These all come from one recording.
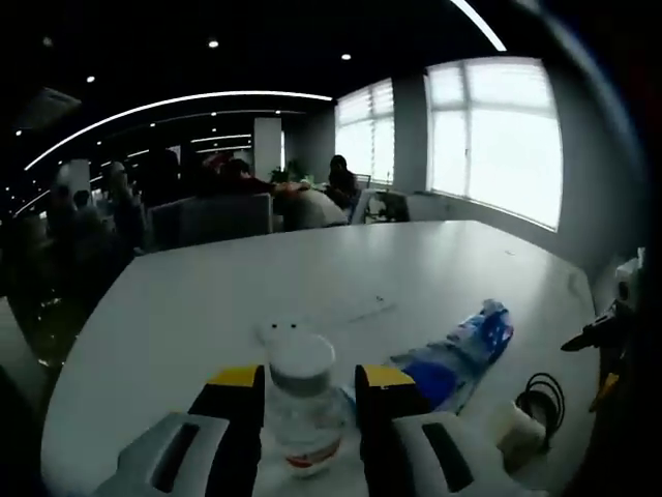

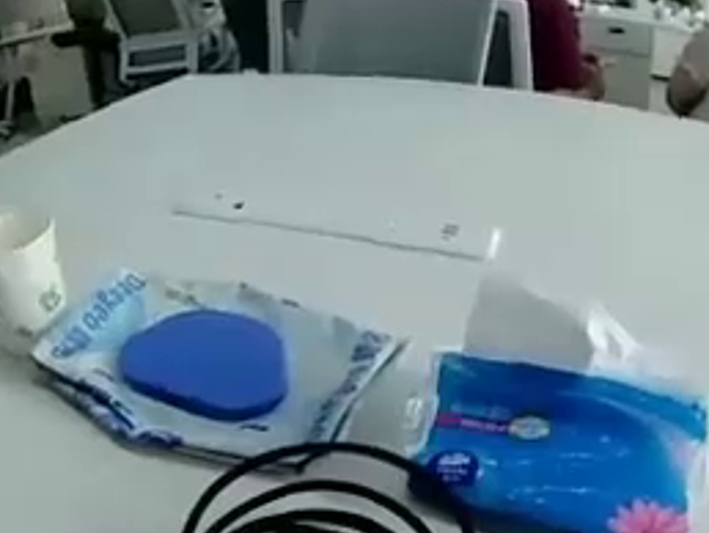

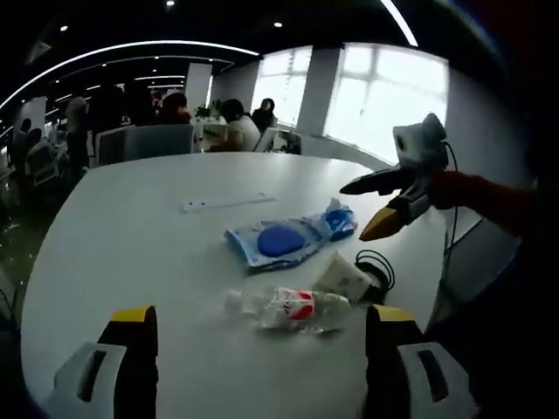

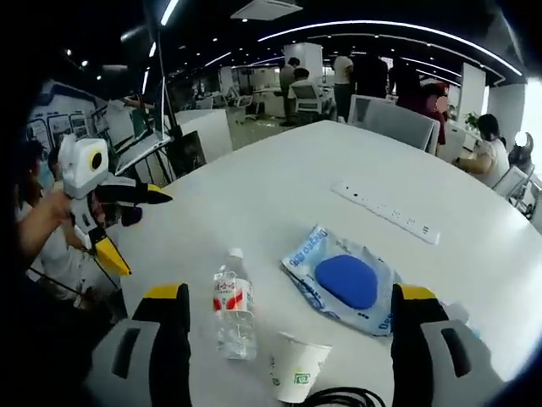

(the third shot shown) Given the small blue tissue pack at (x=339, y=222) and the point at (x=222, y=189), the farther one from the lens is the point at (x=222, y=189).
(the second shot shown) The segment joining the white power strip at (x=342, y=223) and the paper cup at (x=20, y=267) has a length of 0.279 m.
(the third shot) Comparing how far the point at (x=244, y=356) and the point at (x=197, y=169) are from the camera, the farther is the point at (x=197, y=169).
